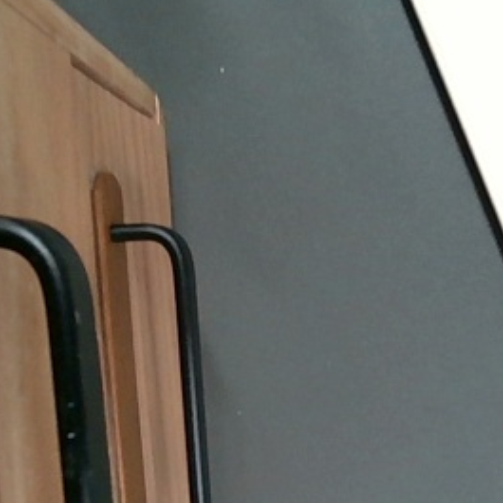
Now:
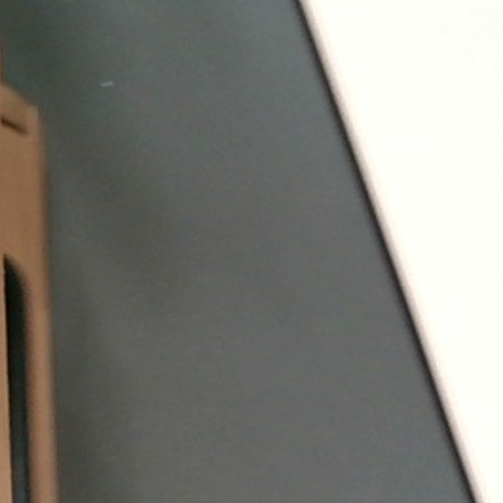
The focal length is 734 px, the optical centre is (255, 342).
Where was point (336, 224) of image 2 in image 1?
[440, 187]
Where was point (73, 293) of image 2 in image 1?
[198, 263]
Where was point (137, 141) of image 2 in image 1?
[252, 120]
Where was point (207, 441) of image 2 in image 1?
[327, 392]
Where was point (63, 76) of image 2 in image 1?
[181, 65]
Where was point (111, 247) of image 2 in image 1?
[231, 219]
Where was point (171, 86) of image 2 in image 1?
[281, 67]
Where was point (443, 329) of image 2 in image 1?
out of view
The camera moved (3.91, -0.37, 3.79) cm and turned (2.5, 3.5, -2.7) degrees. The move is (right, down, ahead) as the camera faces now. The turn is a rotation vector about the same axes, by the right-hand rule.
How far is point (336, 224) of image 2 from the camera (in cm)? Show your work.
Match in image 1: (440, 187)
Lens distortion: small
Corrected for the turn = (440, 187) rotated by (-2.5, -3.5, 2.7) degrees = (398, 230)
Disparity in x = 398 − 336 = 62 px
Pixels from centre = 398 − 255 = 143 px
Depth = (focal length × move right − pixels from centre × move ahead) ÷ disparity = (734 × 3.91 − 143 × 3.79) ÷ 62 = (2869.94 − 541.97) ÷ 62 = 2327.97 ÷ 62 = 37.5 cm
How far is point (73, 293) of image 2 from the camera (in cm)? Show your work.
Match in image 1: (198, 263)
Lens distortion: small
Corrected for the turn = (198, 263) rotated by (-2.5, -3.5, 2.7) degrees = (156, 291)
Disparity in x = 156 − 73 = 83 px
Pixels from centre = 156 − 255 = -99 px
Depth = (focal length × move right − pixels from centre × move ahead) ÷ disparity = (734 × 3.91 − (-99) × 3.79) ÷ 83 = (2869.94 − (-375.21)) ÷ 83 = 3245.15 ÷ 83 = 39.1 cm
